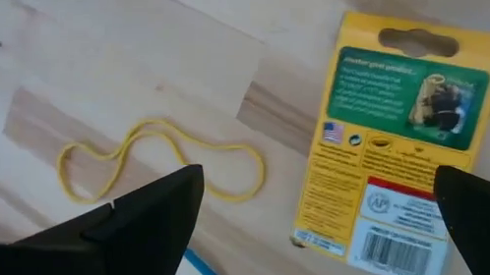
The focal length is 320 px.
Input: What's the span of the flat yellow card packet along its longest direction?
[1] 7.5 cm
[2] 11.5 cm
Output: [2] 11.5 cm
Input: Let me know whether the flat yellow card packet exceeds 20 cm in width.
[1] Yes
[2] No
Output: [2] No
